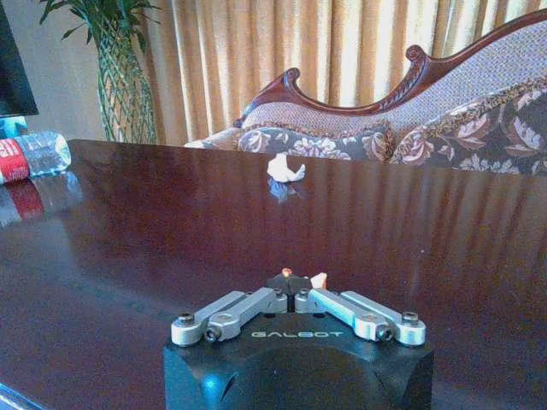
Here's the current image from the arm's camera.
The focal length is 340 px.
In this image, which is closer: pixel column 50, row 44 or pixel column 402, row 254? pixel column 402, row 254
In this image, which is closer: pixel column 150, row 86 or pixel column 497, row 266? pixel column 497, row 266
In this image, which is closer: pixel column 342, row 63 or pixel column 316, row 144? pixel column 316, row 144
